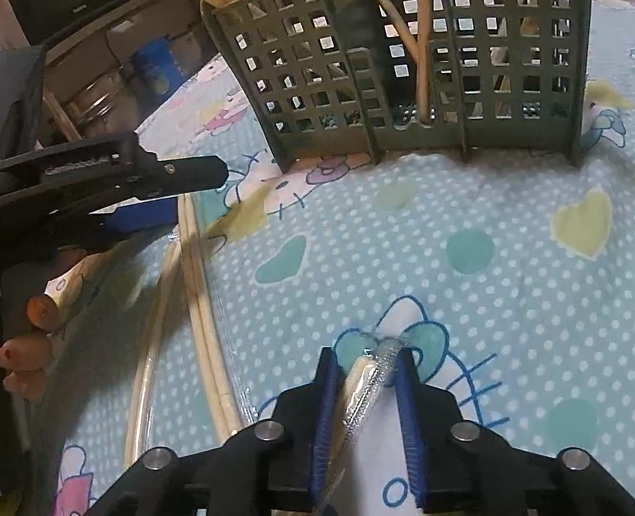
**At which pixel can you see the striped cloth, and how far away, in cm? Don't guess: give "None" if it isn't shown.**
None

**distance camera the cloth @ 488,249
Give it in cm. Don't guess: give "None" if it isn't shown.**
13.2

